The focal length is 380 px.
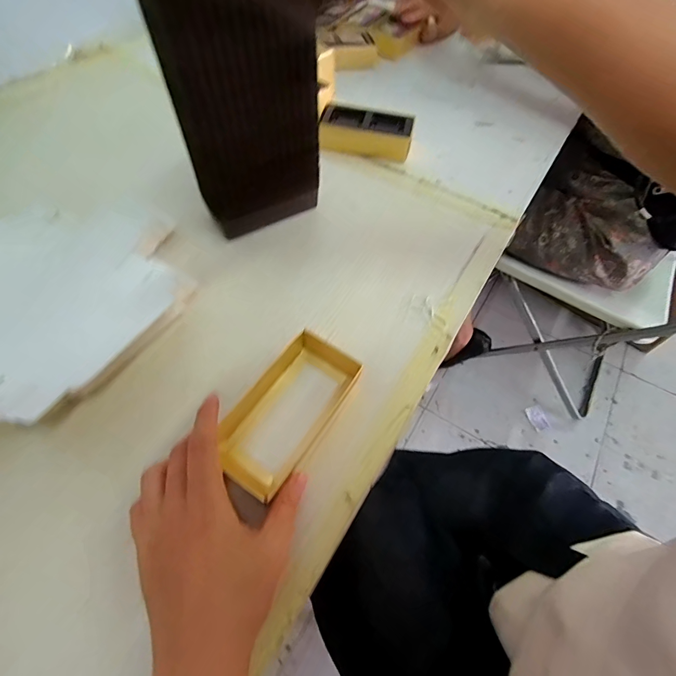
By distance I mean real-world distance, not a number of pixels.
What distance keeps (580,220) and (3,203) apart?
969 millimetres

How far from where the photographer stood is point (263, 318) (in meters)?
0.35

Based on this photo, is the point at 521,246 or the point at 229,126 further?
the point at 521,246

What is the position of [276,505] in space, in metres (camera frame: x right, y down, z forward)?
(-0.038, 0.103, 0.234)

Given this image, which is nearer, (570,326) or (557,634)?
(557,634)

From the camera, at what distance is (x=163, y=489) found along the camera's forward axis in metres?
0.22

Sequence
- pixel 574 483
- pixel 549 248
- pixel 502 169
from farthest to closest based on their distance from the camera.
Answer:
pixel 549 248
pixel 502 169
pixel 574 483

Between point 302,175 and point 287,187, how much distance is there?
0.068ft

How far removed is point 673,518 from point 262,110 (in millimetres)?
1250

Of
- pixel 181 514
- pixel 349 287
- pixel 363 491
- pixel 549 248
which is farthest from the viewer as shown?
pixel 549 248

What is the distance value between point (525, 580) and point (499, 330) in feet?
3.30

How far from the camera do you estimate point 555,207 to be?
72.7cm

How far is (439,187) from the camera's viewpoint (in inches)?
17.52

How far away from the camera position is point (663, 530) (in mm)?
922

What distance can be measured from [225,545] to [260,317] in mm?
197

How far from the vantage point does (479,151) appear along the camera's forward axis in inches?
21.66

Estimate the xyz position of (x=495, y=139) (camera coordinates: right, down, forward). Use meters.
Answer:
(0.220, -0.277, 0.529)

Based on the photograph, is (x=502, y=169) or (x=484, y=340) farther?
(x=484, y=340)

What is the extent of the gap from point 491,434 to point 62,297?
3.306 feet

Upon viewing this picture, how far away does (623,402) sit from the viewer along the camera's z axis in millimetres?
1108

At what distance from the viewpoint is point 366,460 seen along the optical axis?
0.923 ft

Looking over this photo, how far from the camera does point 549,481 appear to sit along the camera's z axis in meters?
0.43

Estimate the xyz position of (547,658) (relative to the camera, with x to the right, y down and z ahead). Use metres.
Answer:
(0.146, 0.223, 0.264)
